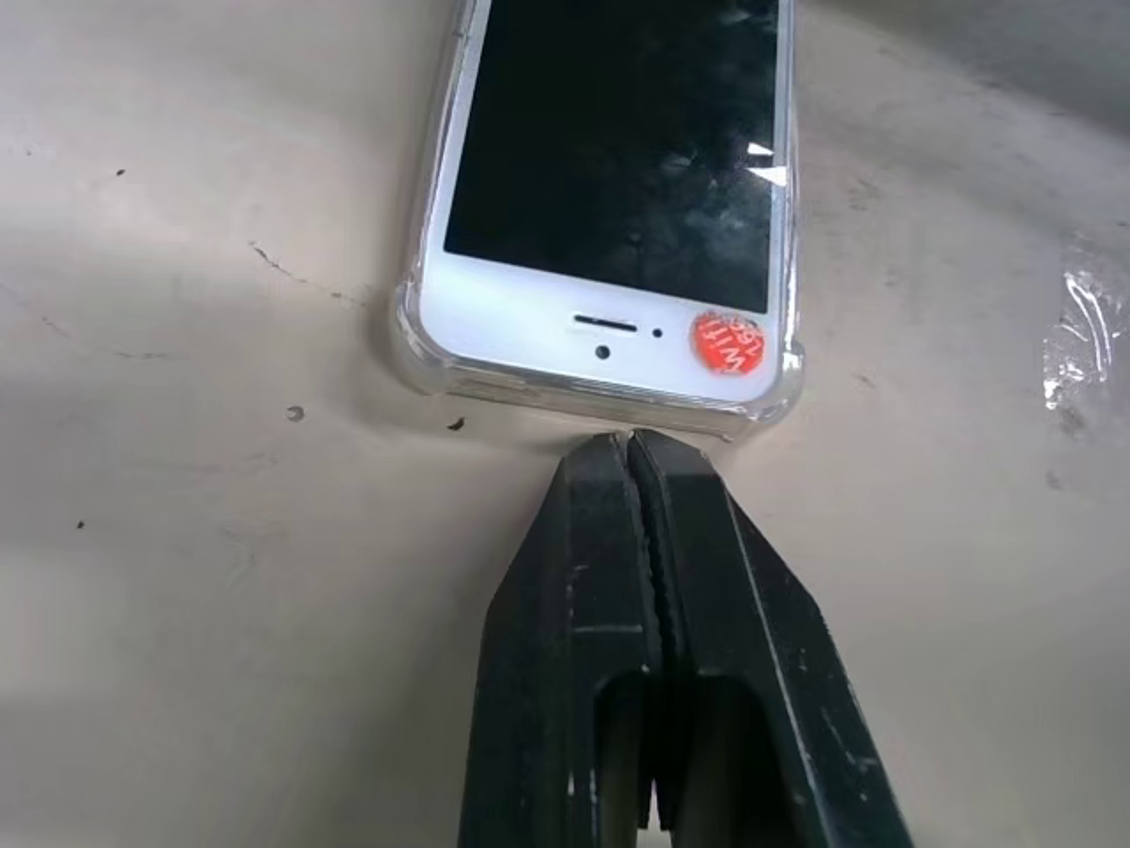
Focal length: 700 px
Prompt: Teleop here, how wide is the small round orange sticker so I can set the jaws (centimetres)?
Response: 1.2

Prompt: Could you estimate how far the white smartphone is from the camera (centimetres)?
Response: 10.7

